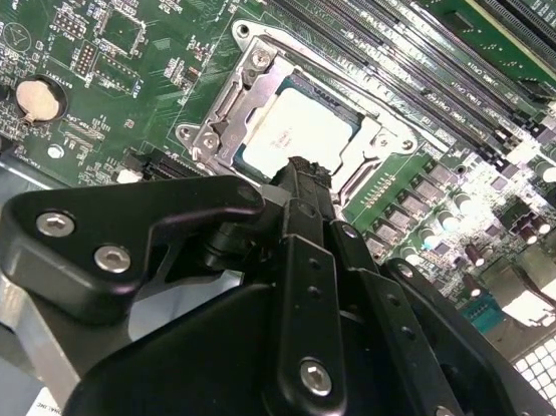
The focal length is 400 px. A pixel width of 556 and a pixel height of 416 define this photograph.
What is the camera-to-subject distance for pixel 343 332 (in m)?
0.09

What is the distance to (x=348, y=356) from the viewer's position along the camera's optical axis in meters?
0.08

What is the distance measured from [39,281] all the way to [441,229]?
0.20m

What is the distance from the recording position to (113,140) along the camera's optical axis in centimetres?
20.0

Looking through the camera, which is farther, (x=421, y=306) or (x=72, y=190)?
(x=421, y=306)

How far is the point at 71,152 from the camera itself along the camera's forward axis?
0.20m

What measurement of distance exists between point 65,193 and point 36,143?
153 mm

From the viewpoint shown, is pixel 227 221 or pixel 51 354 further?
pixel 227 221

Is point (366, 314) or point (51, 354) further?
point (366, 314)

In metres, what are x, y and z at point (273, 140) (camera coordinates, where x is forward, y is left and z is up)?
(0.188, 0.002, 0.032)

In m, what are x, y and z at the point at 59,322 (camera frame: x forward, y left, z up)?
(0.066, 0.036, -0.019)

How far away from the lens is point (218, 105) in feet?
0.60

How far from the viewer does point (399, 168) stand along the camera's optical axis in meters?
0.20

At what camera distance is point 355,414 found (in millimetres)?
67

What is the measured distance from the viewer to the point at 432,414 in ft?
0.21

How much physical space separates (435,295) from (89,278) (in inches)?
3.49

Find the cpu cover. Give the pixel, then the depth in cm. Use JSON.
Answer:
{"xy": [225, 118], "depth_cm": 18.6}

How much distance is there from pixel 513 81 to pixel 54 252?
0.19 metres
